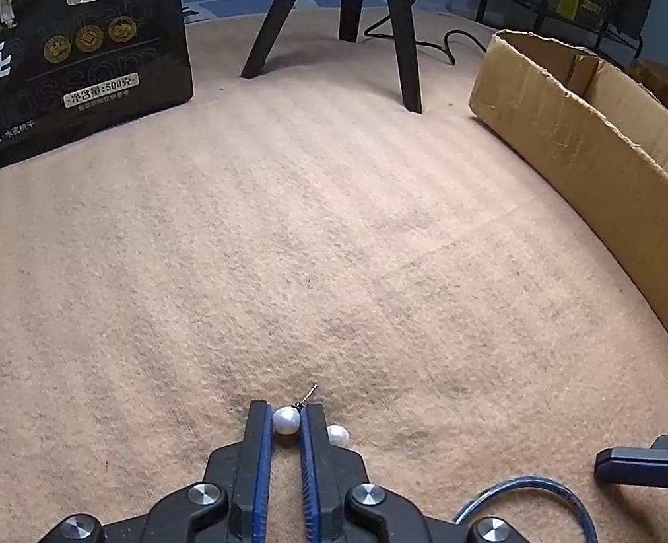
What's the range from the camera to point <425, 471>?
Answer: Approx. 4.4 in.
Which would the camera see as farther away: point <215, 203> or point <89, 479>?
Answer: Point <215, 203>.
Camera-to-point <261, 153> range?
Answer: Approx. 7.9 in.
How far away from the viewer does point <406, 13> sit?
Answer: Approx. 9.2 in.
